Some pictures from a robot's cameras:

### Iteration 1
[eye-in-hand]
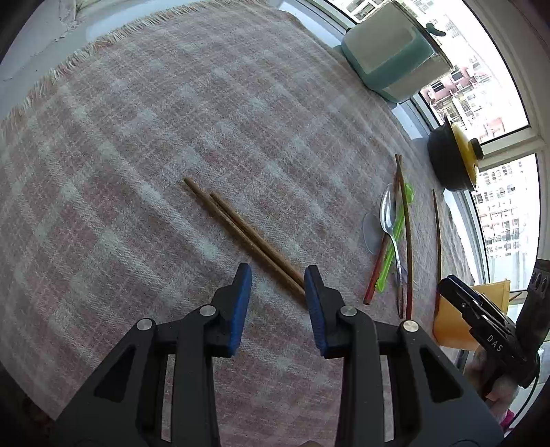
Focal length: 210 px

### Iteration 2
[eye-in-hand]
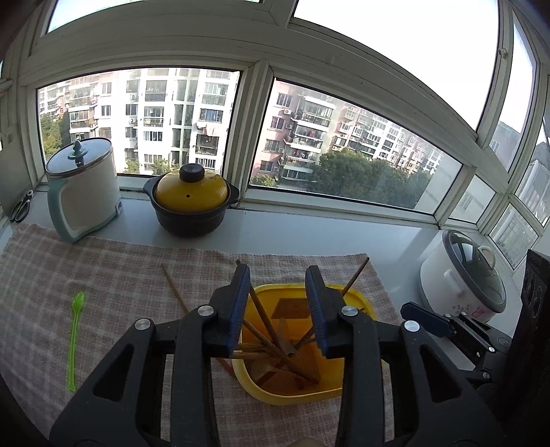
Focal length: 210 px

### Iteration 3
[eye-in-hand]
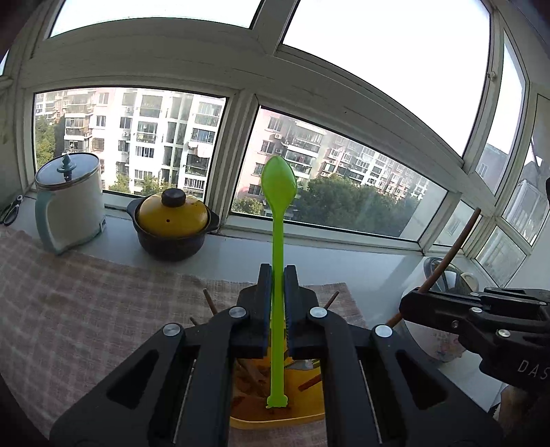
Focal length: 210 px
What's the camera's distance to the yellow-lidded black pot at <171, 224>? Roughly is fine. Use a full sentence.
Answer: In camera coordinates, the yellow-lidded black pot at <171, 224> has a depth of 14 inches.
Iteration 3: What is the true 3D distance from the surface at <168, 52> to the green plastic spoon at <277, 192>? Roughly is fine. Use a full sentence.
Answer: The surface at <168, 52> and the green plastic spoon at <277, 192> sit about 15 inches from each other.
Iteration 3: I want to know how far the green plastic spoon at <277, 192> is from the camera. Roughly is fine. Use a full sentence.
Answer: The distance between the lens and the green plastic spoon at <277, 192> is 5 inches.
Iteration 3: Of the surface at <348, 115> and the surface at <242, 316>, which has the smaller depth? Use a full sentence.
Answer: Of the surface at <348, 115> and the surface at <242, 316>, the one in front from the camera's view is the surface at <242, 316>.
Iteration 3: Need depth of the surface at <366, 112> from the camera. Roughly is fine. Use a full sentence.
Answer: From where the picture was taken, the surface at <366, 112> is about 16 inches away.
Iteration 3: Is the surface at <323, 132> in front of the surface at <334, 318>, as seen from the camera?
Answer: No.
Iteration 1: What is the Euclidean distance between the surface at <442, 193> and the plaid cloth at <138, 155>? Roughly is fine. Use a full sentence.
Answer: The distance separating the surface at <442, 193> and the plaid cloth at <138, 155> is roughly 19 inches.
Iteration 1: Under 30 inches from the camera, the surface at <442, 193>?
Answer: Yes.
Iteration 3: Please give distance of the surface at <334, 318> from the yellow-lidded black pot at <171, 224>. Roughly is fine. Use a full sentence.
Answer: The vector from the surface at <334, 318> to the yellow-lidded black pot at <171, 224> has a length of 13 inches.
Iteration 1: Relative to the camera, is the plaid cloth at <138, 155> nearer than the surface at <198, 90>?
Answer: Yes.
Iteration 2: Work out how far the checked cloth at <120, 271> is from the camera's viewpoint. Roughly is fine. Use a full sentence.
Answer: The camera is separated from the checked cloth at <120, 271> by 11 inches.
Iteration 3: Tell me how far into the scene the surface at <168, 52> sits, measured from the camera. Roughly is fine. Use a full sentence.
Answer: From where the picture was taken, the surface at <168, 52> is about 10 inches away.
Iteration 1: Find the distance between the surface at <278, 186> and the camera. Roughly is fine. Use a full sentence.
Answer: The distance from the camera to the surface at <278, 186> is 6 inches.
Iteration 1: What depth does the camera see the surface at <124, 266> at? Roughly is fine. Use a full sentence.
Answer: The z-distance from the camera to the surface at <124, 266> is 4 inches.
